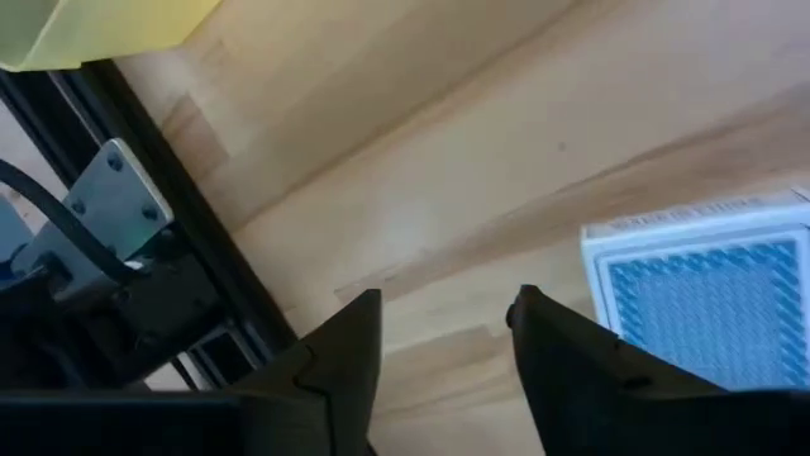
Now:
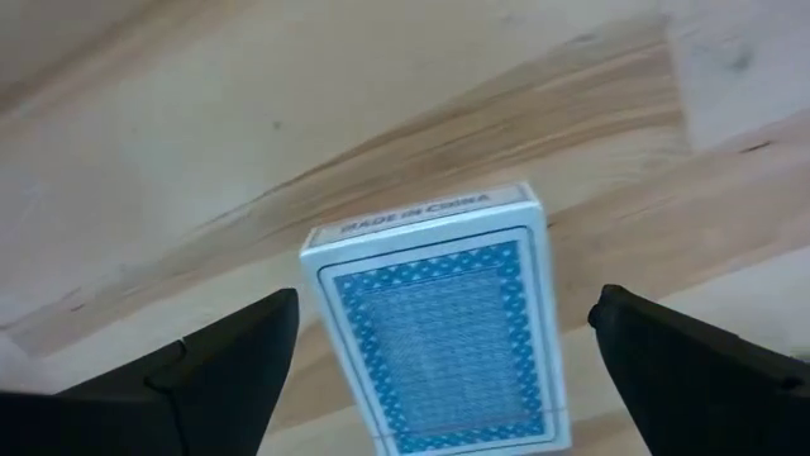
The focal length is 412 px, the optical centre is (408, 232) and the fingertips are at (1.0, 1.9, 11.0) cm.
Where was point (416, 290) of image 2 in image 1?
[684, 278]
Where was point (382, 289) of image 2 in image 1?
[652, 275]
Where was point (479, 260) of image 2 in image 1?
[752, 255]
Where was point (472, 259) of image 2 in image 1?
[746, 254]
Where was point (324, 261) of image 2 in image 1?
[602, 250]
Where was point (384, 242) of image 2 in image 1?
[658, 237]
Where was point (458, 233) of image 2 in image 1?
[732, 232]
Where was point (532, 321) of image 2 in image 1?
[807, 315]
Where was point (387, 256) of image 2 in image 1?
[660, 248]
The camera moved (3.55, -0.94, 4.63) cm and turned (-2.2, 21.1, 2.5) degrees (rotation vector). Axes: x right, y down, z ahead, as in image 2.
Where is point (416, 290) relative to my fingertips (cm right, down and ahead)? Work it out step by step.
Same point in image 1: (684, 278)
Lens distortion: small
Corrected for the turn = (684, 278) rotated by (2.2, -21.1, -2.5) degrees = (502, 249)
Shift in x = 502 - 416 = 86 px
Pixels from centre = 502 - 408 = 94 px
Depth = (focal length * move right - pixels from centre * move ahead) / shift = (412 * 3.55 - 94 * 4.63) / 86 = (1462.6 - 435.22) / 86 = 1027.38 / 86 = 11.9 cm
Right of the camera = (x - centre x) * depth / focal length = (416 - 408) * 11.9 / 412 = 0.2 cm
Down from the camera = (y - centre y) * depth / focal length = (290 - 232) * 11.9 / 412 = 1.7 cm
From the fingertips = (right, down, depth) - fingertips = (0.2, 1.7, 11.9) - (1.0, 1.9, 11.0) = (-0.8, -0.2, 0.9) cm
Between the fingers? maybe
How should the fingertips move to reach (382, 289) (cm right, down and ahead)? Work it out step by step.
Same point in image 1: (652, 275)
Lens distortion: small
Corrected for the turn = (652, 275) rotated by (2.2, -21.1, -2.5) degrees = (478, 248)
Shift in x = 478 - 382 = 96 px
Pixels from centre = 478 - 408 = 70 px
Depth = (focal length * move right - pixels from centre * move ahead) / shift = (412 * 3.55 - 70 * 4.63) / 96 = (1462.6 - 324.1) / 96 = 1138.5 / 96 = 11.9 cm
Right of the camera = (x - centre x) * depth / focal length = (382 - 408) * 11.9 / 412 = -0.8 cm
Down from the camera = (y - centre y) * depth / focal length = (289 - 232) * 11.9 / 412 = 1.6 cm
From the fingertips = (right, down, depth) - fingertips = (-0.8, 1.6, 11.9) - (1.0, 1.9, 11.0) = (-1.8, -0.3, 0.9) cm
Between the fingers? maybe
